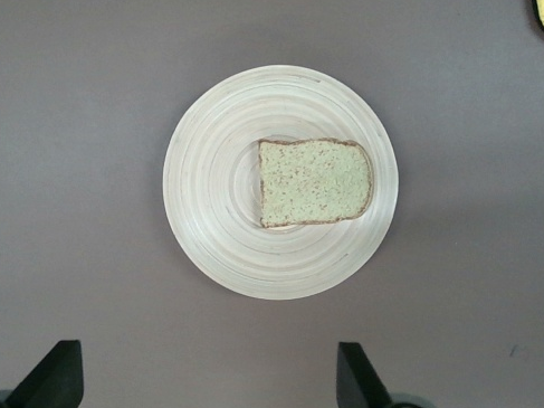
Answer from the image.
(1) Align with the bread: left or right?
Solution: Right.
(2) Align with the plate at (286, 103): left or right?
Solution: Right.
(3) Give the up/down error between the gripper's forward axis and the bread, measured in the wrist camera view.
Solution: Up by 5.6 centimeters.
(4) Please report the up or down distance, in the wrist camera image, between the gripper's pointing line and the plate.
Solution: Up by 15.7 centimeters.
(5) What's the camera's distance to the bread?
Solution: About 56.4 centimeters.
(6) Robot self-check: advance 18 centimeters in gripper direction; still short of the plate? (Y/N)
Solution: Y.
